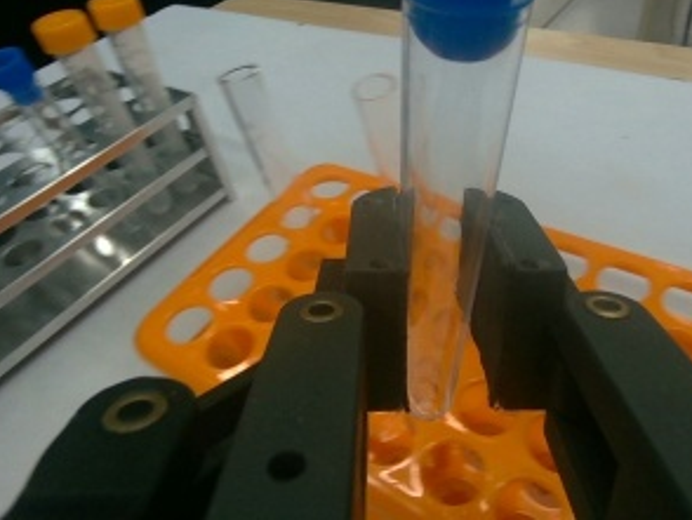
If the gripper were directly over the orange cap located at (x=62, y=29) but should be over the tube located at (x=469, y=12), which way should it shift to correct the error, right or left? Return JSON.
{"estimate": "right"}
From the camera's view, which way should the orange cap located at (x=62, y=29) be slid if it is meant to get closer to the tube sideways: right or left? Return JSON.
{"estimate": "right"}
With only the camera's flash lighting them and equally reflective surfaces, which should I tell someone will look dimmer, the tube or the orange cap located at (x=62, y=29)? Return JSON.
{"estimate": "the orange cap"}
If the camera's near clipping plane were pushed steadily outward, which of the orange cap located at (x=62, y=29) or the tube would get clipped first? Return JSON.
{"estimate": "the tube"}
